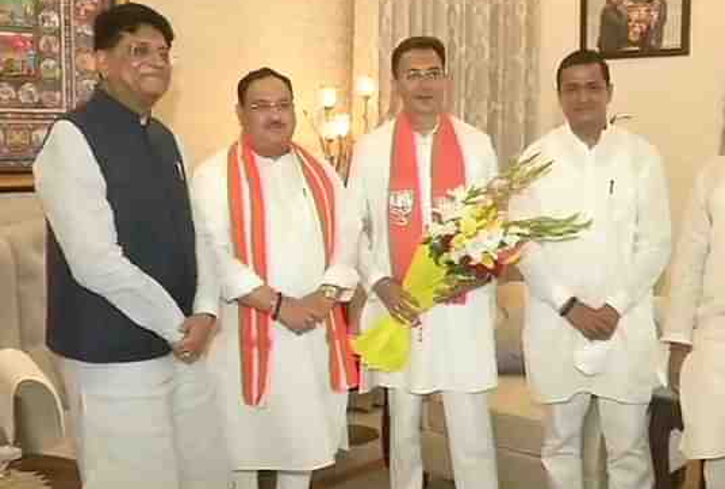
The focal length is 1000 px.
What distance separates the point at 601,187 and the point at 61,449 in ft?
6.50

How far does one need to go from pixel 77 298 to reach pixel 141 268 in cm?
18

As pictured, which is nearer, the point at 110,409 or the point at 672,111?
the point at 110,409

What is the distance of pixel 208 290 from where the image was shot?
2.90 metres

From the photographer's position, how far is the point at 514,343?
4.20 meters

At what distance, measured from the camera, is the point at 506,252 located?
117 inches

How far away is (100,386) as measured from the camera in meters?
2.58

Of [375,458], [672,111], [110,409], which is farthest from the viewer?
[672,111]

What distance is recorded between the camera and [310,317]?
10.5ft

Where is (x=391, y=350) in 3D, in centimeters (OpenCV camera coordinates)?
(9, 34, 321)

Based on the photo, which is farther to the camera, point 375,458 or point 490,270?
point 375,458

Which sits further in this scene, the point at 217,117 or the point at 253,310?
the point at 217,117

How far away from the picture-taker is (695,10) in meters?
5.43

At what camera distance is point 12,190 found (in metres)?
4.10

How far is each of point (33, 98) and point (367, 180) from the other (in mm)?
1631

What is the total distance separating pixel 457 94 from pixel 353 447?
2210mm

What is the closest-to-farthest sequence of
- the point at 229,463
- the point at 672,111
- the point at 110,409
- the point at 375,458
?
1. the point at 110,409
2. the point at 229,463
3. the point at 375,458
4. the point at 672,111

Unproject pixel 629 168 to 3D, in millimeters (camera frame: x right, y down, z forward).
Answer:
(855, -243, 3197)

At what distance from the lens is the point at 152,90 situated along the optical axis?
265 centimetres

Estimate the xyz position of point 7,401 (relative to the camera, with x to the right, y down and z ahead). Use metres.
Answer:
(-1.16, 0.51, 3.28)

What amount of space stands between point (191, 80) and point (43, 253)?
4.65ft

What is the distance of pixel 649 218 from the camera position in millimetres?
3179

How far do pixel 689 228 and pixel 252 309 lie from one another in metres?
1.38
